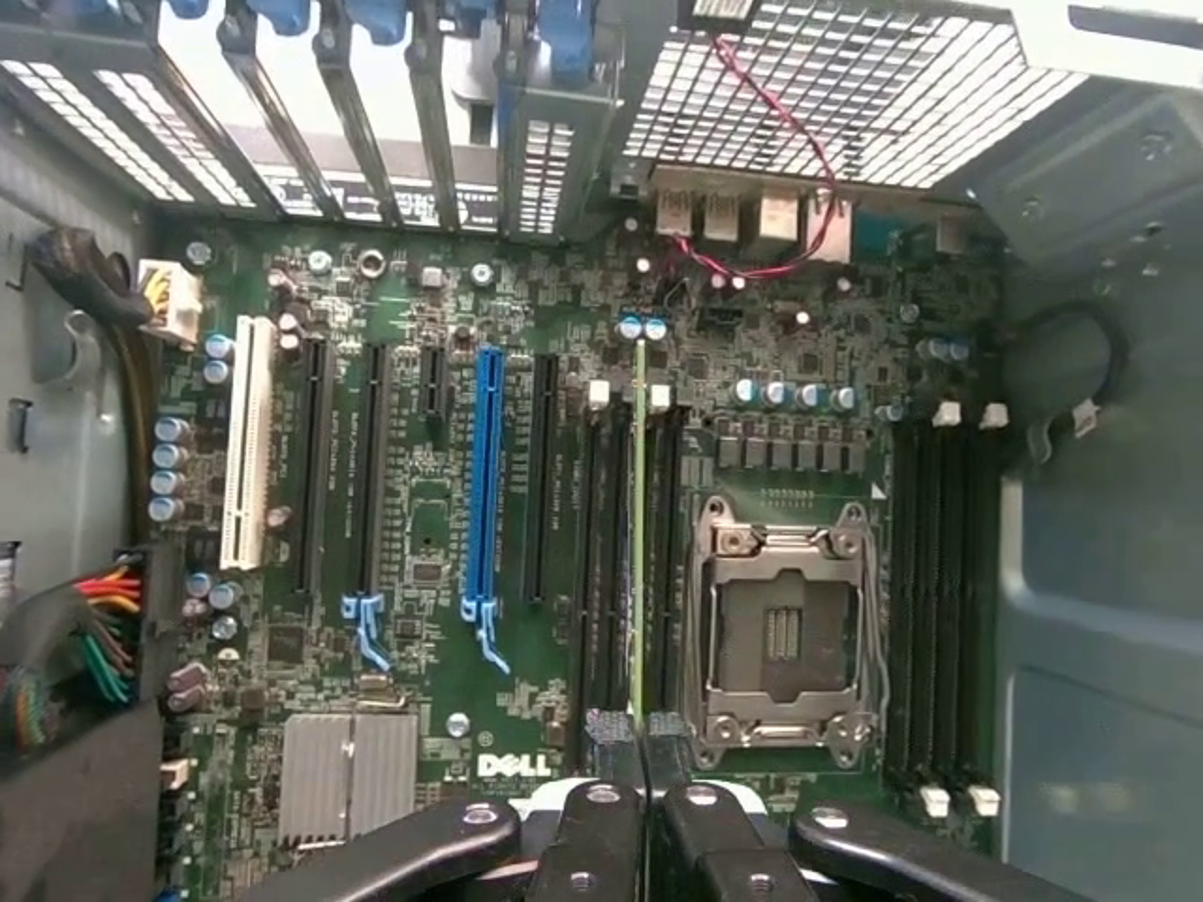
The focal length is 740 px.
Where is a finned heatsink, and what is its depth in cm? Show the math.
Location: (350, 773)
Opposite edges: (282, 778), (414, 778)
Apparent size = 414 - 282 = 132 px
Real size ~ 4.4 cm
Depth = focal length * real size / apparent size = 740 * 4.4 / 132 = 24.7 cm
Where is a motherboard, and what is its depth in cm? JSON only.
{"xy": [435, 544], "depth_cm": 26.9}
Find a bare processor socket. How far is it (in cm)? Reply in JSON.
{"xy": [779, 628], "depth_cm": 28.3}
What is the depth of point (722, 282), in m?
0.276
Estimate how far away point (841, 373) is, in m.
0.294
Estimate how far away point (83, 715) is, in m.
0.212
